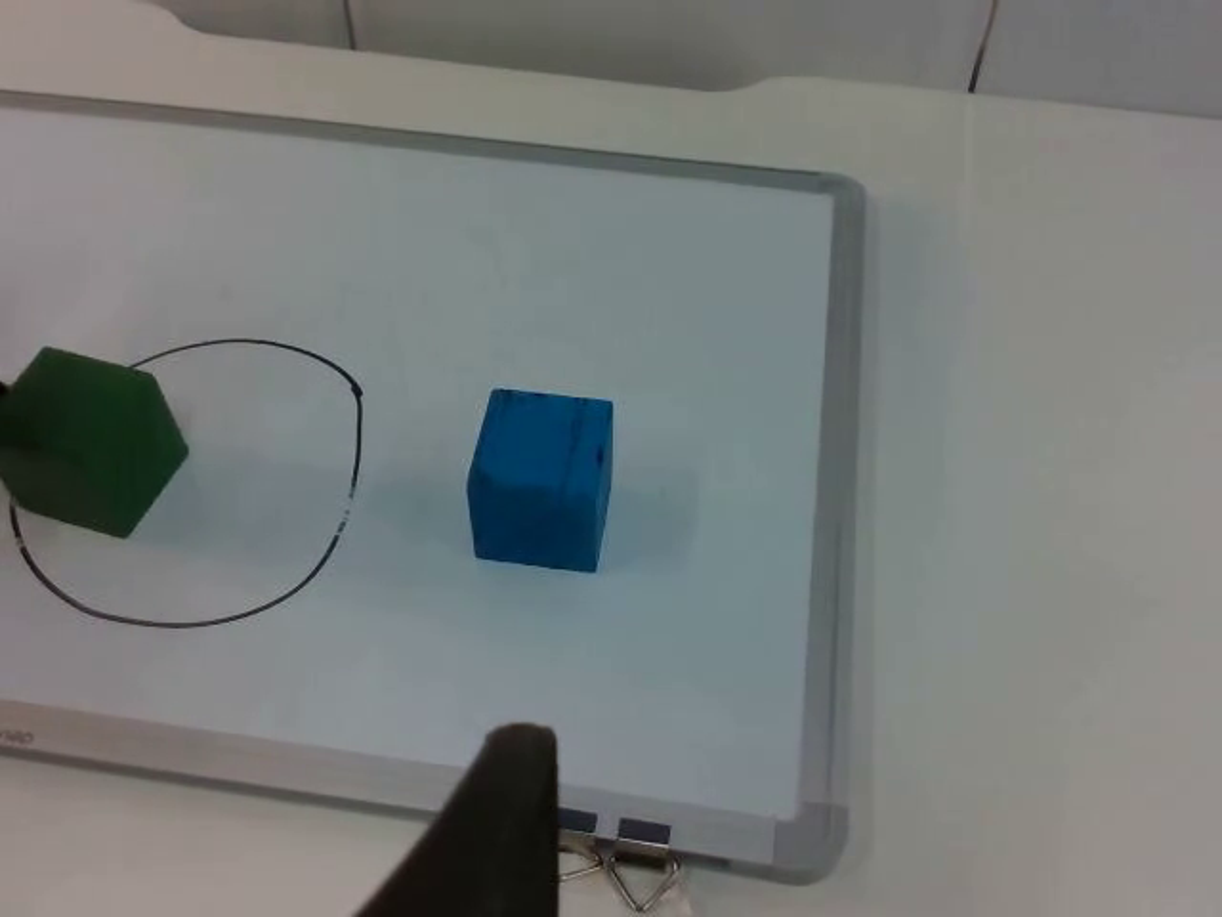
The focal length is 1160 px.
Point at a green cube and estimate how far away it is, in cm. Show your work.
Position in the image: (90, 440)
Opposite edges: (67, 522), (110, 364)
Apparent size = √((110 − 67)² + (522 − 364)²) = 164 px
True size ≈ 6.7 cm
Depth = focal length × true size / apparent size = 1160 × 6.7 / 164 = 47.4 cm
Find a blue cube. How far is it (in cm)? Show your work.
Position in the image: (541, 467)
Opposite edges: (530, 563), (549, 394)
Apparent size = √((549 − 530)² + (563 − 394)²) = 170 px
True size ≈ 6.8 cm
Depth = focal length × true size / apparent size = 1160 × 6.8 / 170 = 46.4 cm
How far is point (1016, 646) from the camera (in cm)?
45.4
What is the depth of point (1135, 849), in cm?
40.3
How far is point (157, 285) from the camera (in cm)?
58.1
